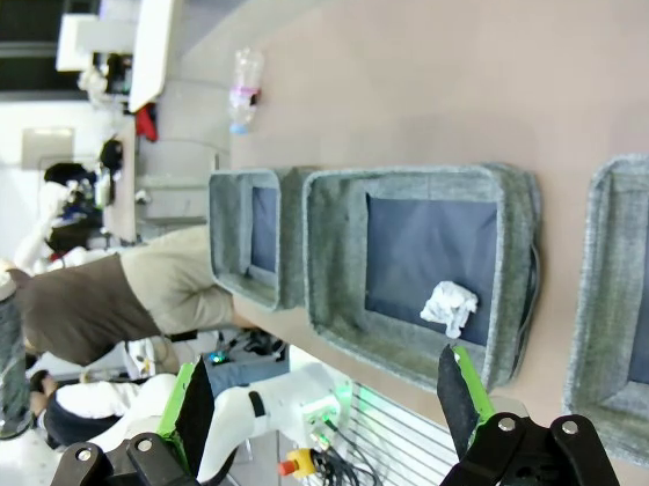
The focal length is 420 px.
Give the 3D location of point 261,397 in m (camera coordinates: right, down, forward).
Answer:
(-0.127, 0.315, 0.820)

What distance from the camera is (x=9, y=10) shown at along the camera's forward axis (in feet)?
12.883

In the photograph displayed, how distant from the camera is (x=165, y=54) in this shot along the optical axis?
1635 mm

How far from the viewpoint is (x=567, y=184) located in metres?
0.352

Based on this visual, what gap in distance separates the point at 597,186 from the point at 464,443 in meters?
0.252

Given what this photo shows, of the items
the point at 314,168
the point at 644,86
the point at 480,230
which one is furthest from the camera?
the point at 314,168

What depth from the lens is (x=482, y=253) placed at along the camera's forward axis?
0.426 meters

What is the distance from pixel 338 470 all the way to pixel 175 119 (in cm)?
384.4

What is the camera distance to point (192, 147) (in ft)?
11.642

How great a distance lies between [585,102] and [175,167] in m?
4.014

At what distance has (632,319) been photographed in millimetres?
295

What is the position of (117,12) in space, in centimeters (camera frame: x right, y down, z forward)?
(-189.5, -216.6, 320.6)

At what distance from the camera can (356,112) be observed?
1.928 ft

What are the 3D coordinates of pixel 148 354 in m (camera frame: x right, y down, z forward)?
(-0.946, 0.602, 2.108)

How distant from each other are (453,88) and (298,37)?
36.0 cm

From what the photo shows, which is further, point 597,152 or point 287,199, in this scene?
point 287,199

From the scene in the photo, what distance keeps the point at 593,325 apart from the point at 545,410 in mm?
121

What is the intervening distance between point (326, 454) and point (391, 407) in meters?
0.252

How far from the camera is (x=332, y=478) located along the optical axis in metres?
0.893

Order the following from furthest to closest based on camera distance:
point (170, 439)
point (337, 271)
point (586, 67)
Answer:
point (337, 271) > point (586, 67) > point (170, 439)

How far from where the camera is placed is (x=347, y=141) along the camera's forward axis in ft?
1.991

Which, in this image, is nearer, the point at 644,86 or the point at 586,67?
the point at 644,86
